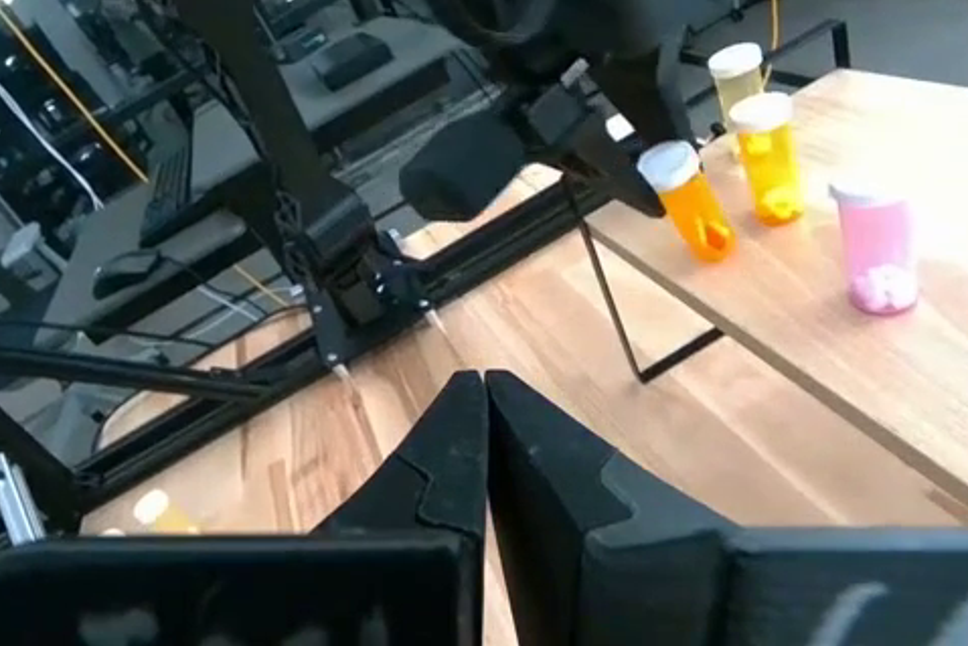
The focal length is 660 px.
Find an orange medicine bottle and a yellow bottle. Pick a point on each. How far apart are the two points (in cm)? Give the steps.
Orange medicine bottle: pixel (669, 169), depth ≈ 31.2 cm
Yellow bottle: pixel (764, 112), depth ≈ 31.3 cm
Offset across the image ≈ 5.4 cm
Depth offset = 31.3 − 31.2 = 0.1 cm
Distance = √(offset across the image² + depth offset²) = √(5.4² + 0.1²) = 5.4 cm
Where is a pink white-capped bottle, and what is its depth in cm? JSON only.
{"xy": [875, 219], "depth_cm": 23.6}
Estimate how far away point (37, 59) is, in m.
3.14
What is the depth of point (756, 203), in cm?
33.7
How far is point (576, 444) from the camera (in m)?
0.08
